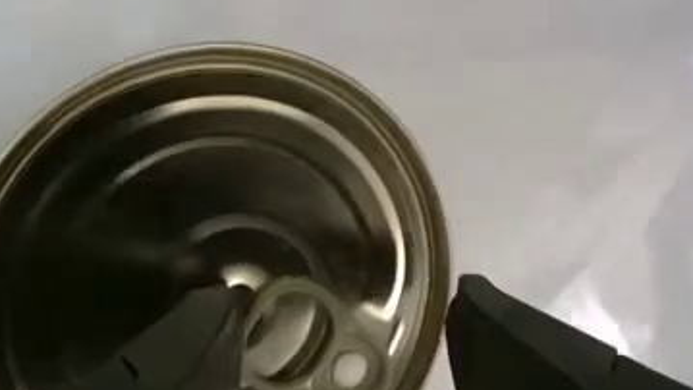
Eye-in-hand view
How far is the surface at (290, 342) to the surface at (139, 383) (millimetres)?
They're about 67mm apart.
Depth comparison between the surface at (504, 313) and the gold-topped can at (197, 263): which is farther?
The farther one is the gold-topped can at (197, 263).
What's the distance to the surface at (163, 323) from the camera position (millimetres)?
I'd say 82mm.
Estimate depth: the surface at (429, 334). (Unit: millimetres)
Its depth is about 144mm.
Estimate how far from the lens the surface at (290, 342) is. (Unit: millimetres)
I'd say 130mm.
Determine whether the surface at (589, 317) or the surface at (188, 269) is closer to the camera.
The surface at (188, 269) is the nearer one.
